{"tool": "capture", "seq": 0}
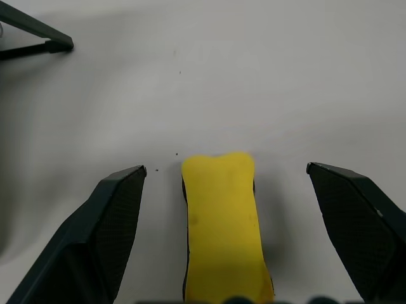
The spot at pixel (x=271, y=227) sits 122mm from the camera.
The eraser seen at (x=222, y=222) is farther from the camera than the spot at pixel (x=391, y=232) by 46mm.
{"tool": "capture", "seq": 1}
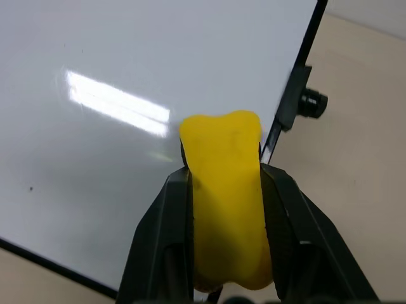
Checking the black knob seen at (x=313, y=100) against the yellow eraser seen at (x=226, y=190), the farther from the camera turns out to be the black knob.
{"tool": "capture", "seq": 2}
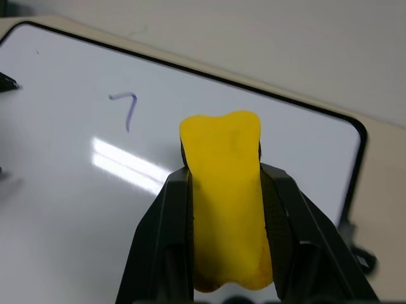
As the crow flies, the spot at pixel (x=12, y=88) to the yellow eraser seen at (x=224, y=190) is 192mm.
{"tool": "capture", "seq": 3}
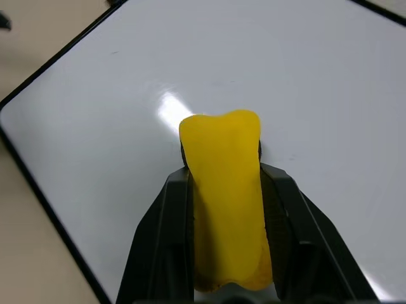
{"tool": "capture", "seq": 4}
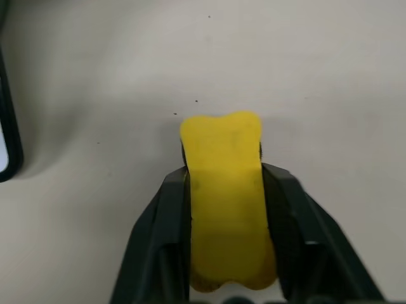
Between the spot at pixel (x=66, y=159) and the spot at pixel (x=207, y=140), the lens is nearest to the spot at pixel (x=207, y=140).
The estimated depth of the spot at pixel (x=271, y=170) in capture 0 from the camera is 136mm.
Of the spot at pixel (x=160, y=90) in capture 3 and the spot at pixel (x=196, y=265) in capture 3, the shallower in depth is the spot at pixel (x=196, y=265) in capture 3.
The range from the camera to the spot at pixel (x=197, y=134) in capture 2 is 106mm.
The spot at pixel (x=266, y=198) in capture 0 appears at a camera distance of 129mm.
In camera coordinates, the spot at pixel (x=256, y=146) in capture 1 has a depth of 100mm.
